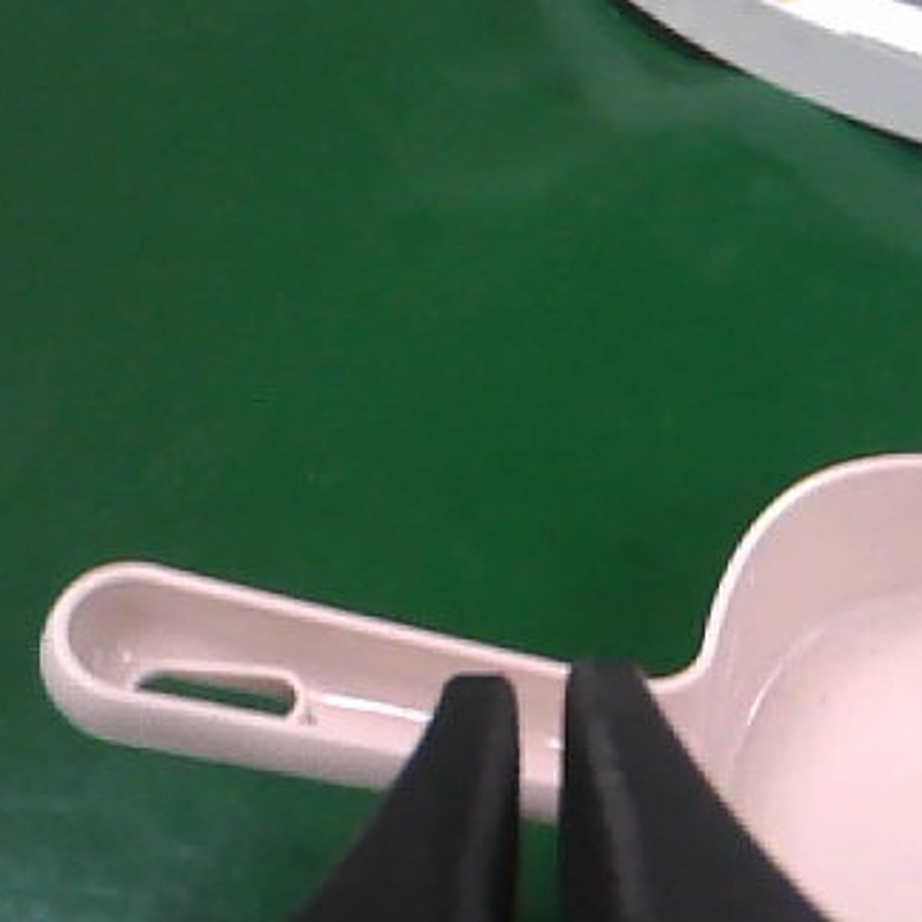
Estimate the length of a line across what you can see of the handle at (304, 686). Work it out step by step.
Physical size ≈ 3.0 cm
Edge pixels: (289, 771), (320, 606)
Apparent size = √((320 - 289)² + (771 - 606)²) = 168 px
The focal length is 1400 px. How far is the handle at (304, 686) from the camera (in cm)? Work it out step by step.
Depth = focal length × physical size / apparent size = 1400 × 3.0 / 168 = 25.0 cm
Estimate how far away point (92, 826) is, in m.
0.328
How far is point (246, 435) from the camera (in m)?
0.422
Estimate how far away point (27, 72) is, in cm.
55.0
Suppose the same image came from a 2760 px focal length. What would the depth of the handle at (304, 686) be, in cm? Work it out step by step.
Depth = focal length × physical size / apparent size = 2760 × 3.0 / 168 = 49.3 cm
